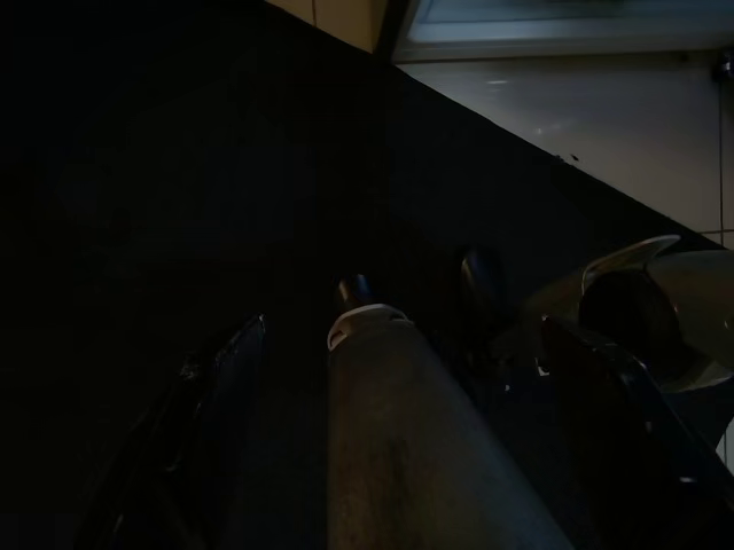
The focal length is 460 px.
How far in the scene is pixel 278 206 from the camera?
564 millimetres

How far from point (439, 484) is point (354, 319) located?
0.159 metres

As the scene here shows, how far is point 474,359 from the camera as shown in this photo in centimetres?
56.0

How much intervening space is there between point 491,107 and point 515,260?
0.240 metres

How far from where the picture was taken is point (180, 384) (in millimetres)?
77

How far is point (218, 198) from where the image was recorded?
0.556 m

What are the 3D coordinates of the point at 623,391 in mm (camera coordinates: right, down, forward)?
(43, 19, 76)

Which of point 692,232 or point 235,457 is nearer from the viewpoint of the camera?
point 235,457

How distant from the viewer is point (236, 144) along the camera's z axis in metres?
0.559

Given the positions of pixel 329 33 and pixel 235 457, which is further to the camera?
pixel 329 33

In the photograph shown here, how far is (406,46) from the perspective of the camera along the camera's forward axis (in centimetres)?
58.5

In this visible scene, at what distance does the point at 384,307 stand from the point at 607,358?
297 mm

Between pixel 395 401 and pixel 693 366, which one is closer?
pixel 395 401

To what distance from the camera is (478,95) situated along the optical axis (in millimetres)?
666

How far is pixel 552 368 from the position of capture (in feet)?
0.342

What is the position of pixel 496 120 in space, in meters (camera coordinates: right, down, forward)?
(0.186, -0.230, 0.676)

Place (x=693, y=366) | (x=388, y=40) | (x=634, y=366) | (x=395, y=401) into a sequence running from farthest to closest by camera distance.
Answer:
(x=388, y=40) > (x=693, y=366) > (x=395, y=401) > (x=634, y=366)

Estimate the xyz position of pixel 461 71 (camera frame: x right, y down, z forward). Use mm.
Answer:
(132, -295, 656)

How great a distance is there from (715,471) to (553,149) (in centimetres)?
69.8

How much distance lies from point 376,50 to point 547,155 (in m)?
0.270

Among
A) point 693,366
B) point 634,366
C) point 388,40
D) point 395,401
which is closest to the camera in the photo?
point 634,366

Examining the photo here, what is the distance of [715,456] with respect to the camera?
0.216ft

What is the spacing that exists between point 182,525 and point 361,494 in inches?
1.75
